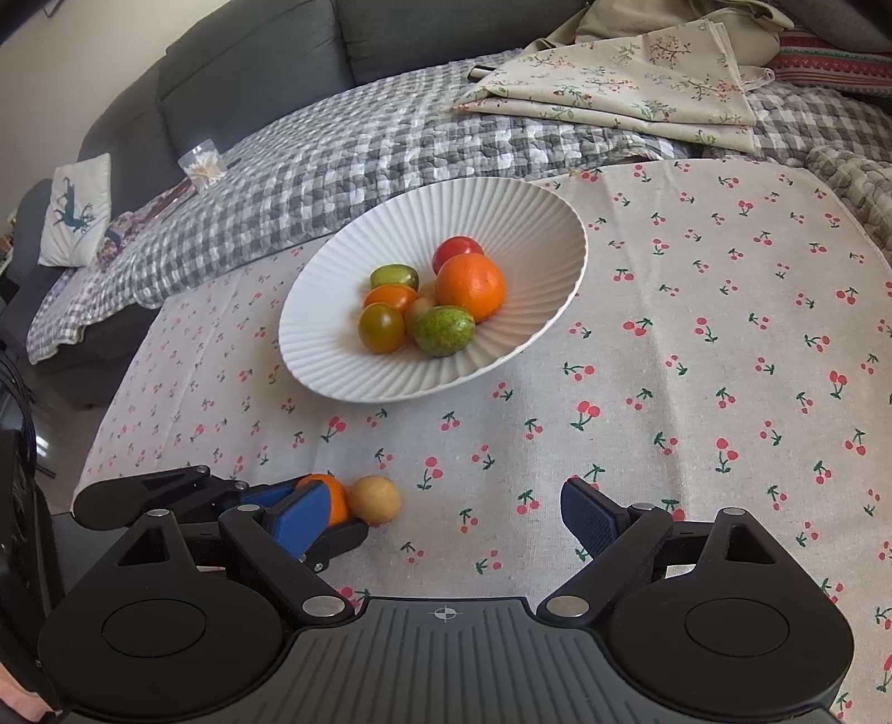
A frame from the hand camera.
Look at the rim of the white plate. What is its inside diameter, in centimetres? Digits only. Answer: 19.7
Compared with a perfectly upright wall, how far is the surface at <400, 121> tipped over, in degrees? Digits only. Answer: 86
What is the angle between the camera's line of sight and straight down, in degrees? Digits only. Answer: 43
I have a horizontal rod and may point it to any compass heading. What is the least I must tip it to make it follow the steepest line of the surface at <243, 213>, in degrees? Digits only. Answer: 29
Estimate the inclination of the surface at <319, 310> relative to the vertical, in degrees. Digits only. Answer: 61
